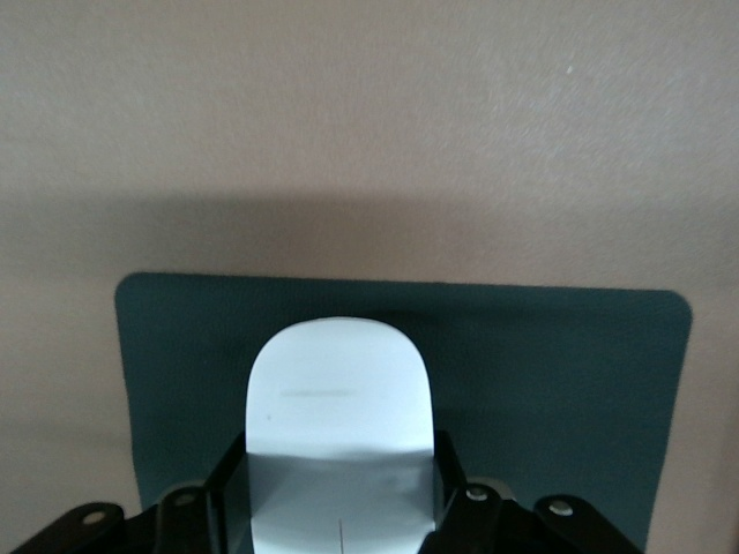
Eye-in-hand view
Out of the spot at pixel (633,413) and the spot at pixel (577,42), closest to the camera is the spot at pixel (577,42).
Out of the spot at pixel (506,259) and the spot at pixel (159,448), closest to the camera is the spot at pixel (506,259).
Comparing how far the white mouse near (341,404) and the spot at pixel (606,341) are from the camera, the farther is the spot at pixel (606,341).
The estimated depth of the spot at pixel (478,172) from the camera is 15 centimeters.
